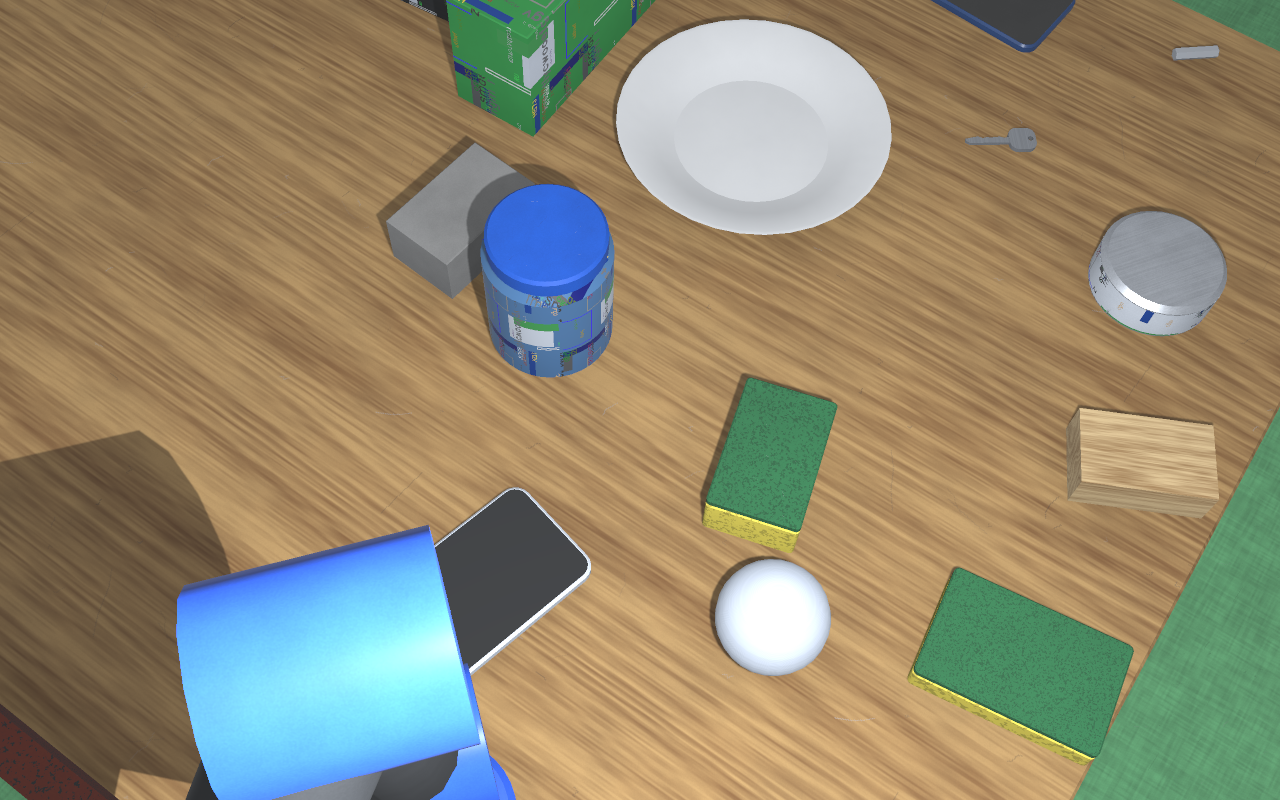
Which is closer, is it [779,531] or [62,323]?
[779,531]

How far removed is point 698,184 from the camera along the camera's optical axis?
96.9 centimetres

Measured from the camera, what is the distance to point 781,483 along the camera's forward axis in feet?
2.686

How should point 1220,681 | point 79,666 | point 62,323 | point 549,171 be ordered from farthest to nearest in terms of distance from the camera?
point 1220,681, point 549,171, point 62,323, point 79,666

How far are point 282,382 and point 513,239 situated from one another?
194mm

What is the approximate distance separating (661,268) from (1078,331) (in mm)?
288

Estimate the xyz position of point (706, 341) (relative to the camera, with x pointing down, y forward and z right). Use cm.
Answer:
(-3.9, 91.2, 4.5)

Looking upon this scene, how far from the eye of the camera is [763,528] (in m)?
0.819

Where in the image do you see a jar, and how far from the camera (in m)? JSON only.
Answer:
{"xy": [548, 279], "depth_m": 0.799}

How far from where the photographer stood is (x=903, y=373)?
0.904 meters

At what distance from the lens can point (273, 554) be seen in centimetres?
82.9

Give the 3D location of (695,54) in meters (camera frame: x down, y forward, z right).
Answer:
(-0.258, 1.013, 0.041)

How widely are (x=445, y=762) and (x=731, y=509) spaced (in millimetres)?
313

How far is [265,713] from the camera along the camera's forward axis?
1.166 feet

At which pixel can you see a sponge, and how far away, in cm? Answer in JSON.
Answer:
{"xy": [1022, 666], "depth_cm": 78.4}

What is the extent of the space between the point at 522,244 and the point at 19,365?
0.351m

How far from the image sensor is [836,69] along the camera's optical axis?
3.305 ft

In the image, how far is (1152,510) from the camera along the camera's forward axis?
85.9cm

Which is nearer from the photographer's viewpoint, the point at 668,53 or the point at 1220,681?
the point at 668,53
